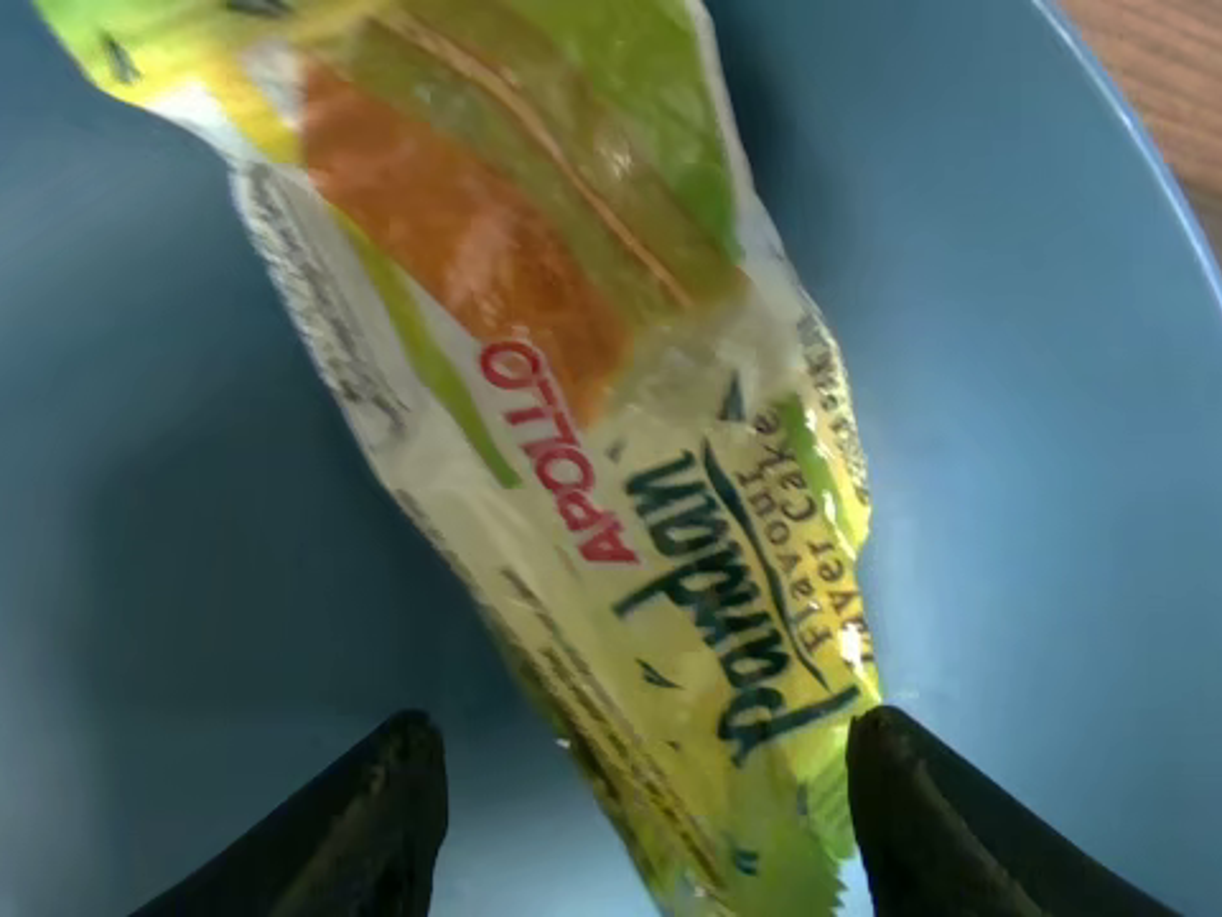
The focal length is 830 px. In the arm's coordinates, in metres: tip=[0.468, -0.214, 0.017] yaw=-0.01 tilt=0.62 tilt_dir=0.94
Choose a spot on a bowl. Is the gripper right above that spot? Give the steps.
Bowl: pixel (143, 602)
Going straight down, the gripper lands at: (624, 747)
Offset right in the picture ≈ -0.052 m
Offset up in the picture ≈ 0.016 m
Picture right, in the arm's axes = (cos(yaw), sin(yaw)) = (cos(-0.01), sin(-0.01)) = (1.000, -0.010)
Picture up, in the arm's axes = (-sin(yaw), cos(yaw)) = (0.010, 1.000)
Move = offset right × picture right + offset up × picture up = -0.052 × (1.000, -0.010) + 0.016 × (0.010, 1.000) = (-0.052, 0.017) m
New position = tip + move = (0.468, -0.214) + (-0.052, 0.017) = (0.416, -0.197) m
Length of the move = √((-0.052)² + 0.017²) = 0.055 m
Lined up (within 0.02 m)? 0.055 ≥ 0.02, so no
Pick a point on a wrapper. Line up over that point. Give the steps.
Wrapper: pixel (563, 329)
Going straight down, the gripper lands at: (624, 747)
Offset right in the picture ≈ -0.008 m
Offset up in the picture ≈ 0.048 m
Picture right, in the arm's axes = (cos(yaw), sin(yaw)) = (cos(-0.01), sin(-0.01)) = (1.000, -0.010)
Picture up, in the arm's axes = (-sin(yaw), cos(yaw)) = (0.010, 1.000)
Move = offset right × picture right + offset up × picture up = -0.008 × (1.000, -0.010) + 0.048 × (0.010, 1.000) = (-0.008, 0.048) m
New position = tip + move = (0.468, -0.214) + (-0.008, 0.048) = (0.460, -0.166) m
Length of the move = √((-0.008)² + 0.048²) = 0.049 m
Lined up before the move (within 0.02 m)? 0.049 ≥ 0.02, so no
